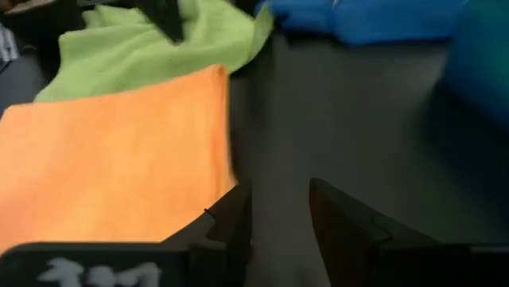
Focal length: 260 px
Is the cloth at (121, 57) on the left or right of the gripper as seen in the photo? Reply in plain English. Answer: To center on the cloth at (121, 57), the arm must translate left.
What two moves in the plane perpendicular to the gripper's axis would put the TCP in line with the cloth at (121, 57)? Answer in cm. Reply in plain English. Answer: The sideways and vertical offset from the gripper's axis to the cloth at (121, 57) is 17.4 centimetres to the left and 4.6 centimetres up.
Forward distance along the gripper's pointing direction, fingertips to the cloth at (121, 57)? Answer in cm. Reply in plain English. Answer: The forward offset of the cloth at (121, 57) from the gripper's fingertips along the tool axis is 23.2 centimetres.
